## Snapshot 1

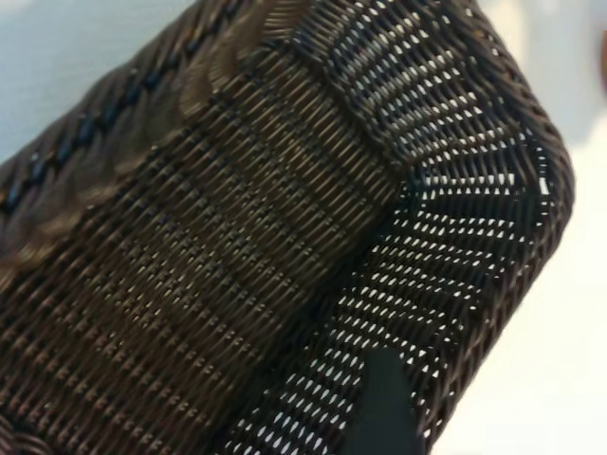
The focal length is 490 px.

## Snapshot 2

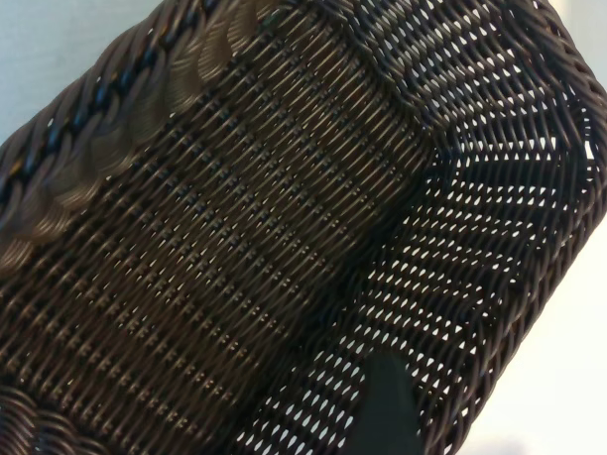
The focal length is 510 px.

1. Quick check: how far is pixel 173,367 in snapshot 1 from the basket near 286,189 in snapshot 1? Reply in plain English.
Roughly 11.2cm in a straight line.
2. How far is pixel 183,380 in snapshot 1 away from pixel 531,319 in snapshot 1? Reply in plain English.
26.7cm or so.
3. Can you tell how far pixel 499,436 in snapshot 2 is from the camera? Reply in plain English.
Roughly 36.0cm.
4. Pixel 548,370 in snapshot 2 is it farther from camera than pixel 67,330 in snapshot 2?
yes
